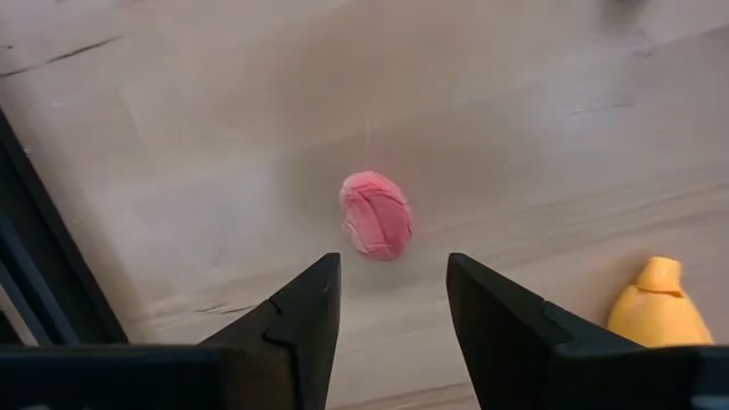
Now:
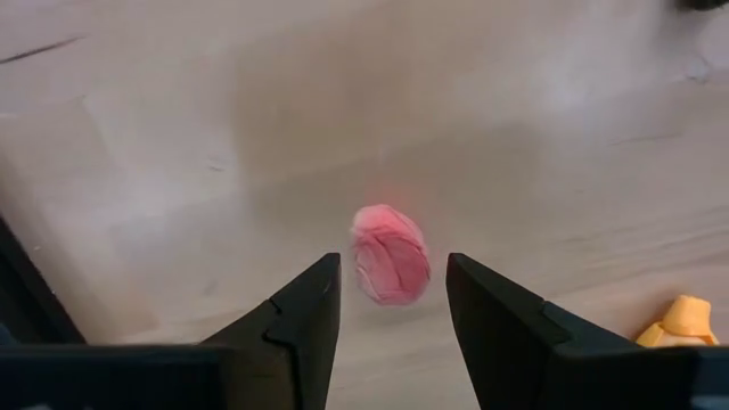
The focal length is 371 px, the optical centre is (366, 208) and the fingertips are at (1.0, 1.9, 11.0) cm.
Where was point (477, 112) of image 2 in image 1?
[454, 90]
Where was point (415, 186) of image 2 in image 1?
[399, 154]
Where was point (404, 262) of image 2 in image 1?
[387, 216]
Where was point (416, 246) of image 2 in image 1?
[398, 202]
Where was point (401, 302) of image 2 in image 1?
[387, 256]
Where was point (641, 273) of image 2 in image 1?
[612, 236]
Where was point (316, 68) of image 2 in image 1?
[315, 56]
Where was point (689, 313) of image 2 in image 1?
[660, 272]
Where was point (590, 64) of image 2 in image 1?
[546, 44]
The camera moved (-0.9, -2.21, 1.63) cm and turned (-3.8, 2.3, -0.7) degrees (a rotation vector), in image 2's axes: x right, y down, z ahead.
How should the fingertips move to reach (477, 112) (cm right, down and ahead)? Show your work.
Match in image 1: (454, 90)
Lens distortion: small
Corrected for the turn = (454, 90) rotated by (3.8, -2.3, 0.7) degrees = (442, 64)
Shift in y = 64 − 112 = -48 px
Pixels from centre = 64 − 208 = -144 px
Depth = (focal length × move down − pixels from centre × move ahead) ÷ shift = (371 × (-2.21) − (-144) × 1.63) ÷ (-48) = (-819.91 − (-234.72)) ÷ (-48) = -585.19 ÷ (-48) = 12.2 cm
Right of the camera = (x − centre x) × depth ÷ focal length = (477 − 366) × 12.2 ÷ 371 = 3.7 cm
Down from the camera = (y − centre y) × depth ÷ focal length = (112 − 208) × 12.2 ÷ 371 = -3.2 cm
From the fingertips = (right, down, depth) − fingertips = (3.7, -3.2, 12.2) − (1.0, 1.9, 11.0) = (2.7, -5.1, 1.2) cm
Between the fingers? no
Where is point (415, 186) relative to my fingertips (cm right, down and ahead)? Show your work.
Match in image 1: (399, 154)
Lens distortion: small
Corrected for the turn = (399, 154) rotated by (3.8, -2.3, 0.7) degrees = (385, 129)
Shift in y = 129 − 186 = -57 px
Pixels from centre = 129 − 208 = -79 px
Depth = (focal length × move down − pixels from centre × move ahead) ÷ shift = (371 × (-2.21) − (-79) × 1.63) ÷ (-57) = (-819.91 − (-128.77)) ÷ (-57) = -691.14 ÷ (-57) = 12.1 cm
Right of the camera = (x − centre x) × depth ÷ focal length = (415 − 366) × 12.1 ÷ 371 = 1.6 cm
Down from the camera = (y − centre y) × depth ÷ focal length = (186 − 208) × 12.1 ÷ 371 = -0.7 cm
From the fingertips = (right, down, depth) − fingertips = (1.6, -0.7, 12.1) − (1.0, 1.9, 11.0) = (0.6, -2.6, 1.1) cm
Between the fingers? no
